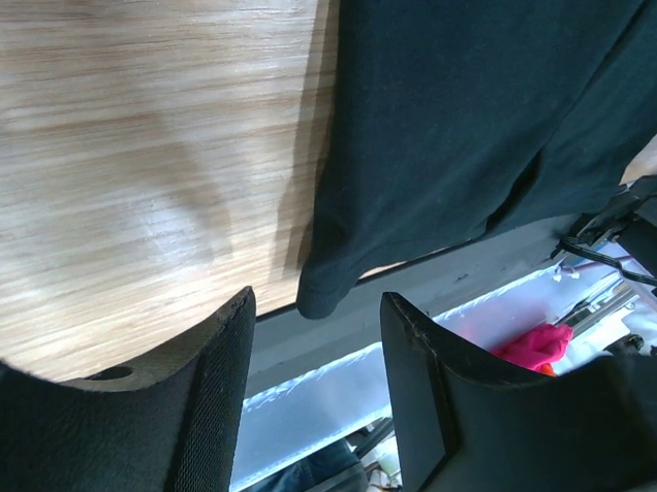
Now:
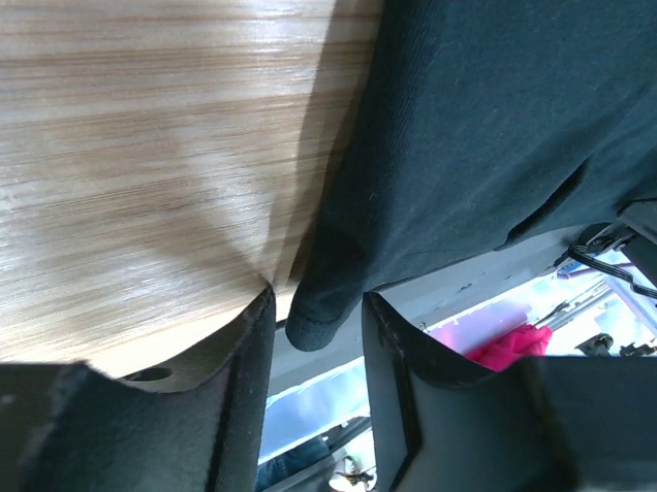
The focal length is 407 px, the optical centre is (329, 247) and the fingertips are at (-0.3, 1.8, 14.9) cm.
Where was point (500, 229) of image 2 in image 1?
[472, 219]
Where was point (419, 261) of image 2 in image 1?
[406, 248]
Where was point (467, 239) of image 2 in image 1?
[445, 229]
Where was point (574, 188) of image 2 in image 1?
[535, 181]
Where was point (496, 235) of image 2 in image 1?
[470, 224]
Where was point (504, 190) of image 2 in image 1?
[469, 185]
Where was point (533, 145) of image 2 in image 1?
[483, 148]
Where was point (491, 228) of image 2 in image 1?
[463, 218]
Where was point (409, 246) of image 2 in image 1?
[389, 232]
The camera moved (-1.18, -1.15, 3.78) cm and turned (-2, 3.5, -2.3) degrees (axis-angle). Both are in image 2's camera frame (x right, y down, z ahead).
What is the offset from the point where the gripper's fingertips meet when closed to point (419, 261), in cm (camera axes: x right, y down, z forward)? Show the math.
In image 1: (406, 248)
Lens distortion: small
With the camera's turn undone = (406, 248) rotated by (2, -3.5, 2.3) degrees = (381, 236)
Disparity in x = 381 − 419 = -38 px
Pixels from centre = 381 − 329 = 52 px
Depth = (focal length × move right − pixels from centre × move ahead) / disparity = (407 × (-1.18) − 52 × 3.78) / (-38) = (-480.26 − 196.56) / (-38) = -676.82 / (-38) = 17.8 cm
Right of the camera = (x − centre x) × depth / focal length = (419 − 329) × 17.8 / 407 = 3.9 cm
Down from the camera = (y − centre y) × depth / focal length = (261 − 247) × 17.8 / 407 = 0.6 cm
From the fingertips = (right, down, depth) − fingertips = (3.9, 0.6, 17.8) − (-0.3, 1.8, 14.9) = (4.2, -1.2, 2.9) cm
Between the fingers? no
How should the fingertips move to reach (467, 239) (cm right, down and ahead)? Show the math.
In image 1: (445, 229)
Lens distortion: small
With the camera's turn undone = (445, 229) rotated by (2, -3.5, 2.3) degrees = (420, 219)
Disparity in x = 420 − 467 = -47 px
Pixels from centre = 420 − 329 = 91 px
Depth = (focal length × move right − pixels from centre × move ahead) / disparity = (407 × (-1.18) − 91 × 3.78) / (-47) = (-480.26 − 343.98) / (-47) = -824.24 / (-47) = 17.5 cm
Right of the camera = (x − centre x) × depth / focal length = (467 − 329) × 17.5 / 407 = 5.9 cm
Down from the camera = (y − centre y) × depth / focal length = (239 − 247) × 17.5 / 407 = -0.3 cm
From the fingertips = (right, down, depth) − fingertips = (5.9, -0.3, 17.5) − (-0.3, 1.8, 14.9) = (6.2, -2.1, 2.6) cm
Between the fingers? no
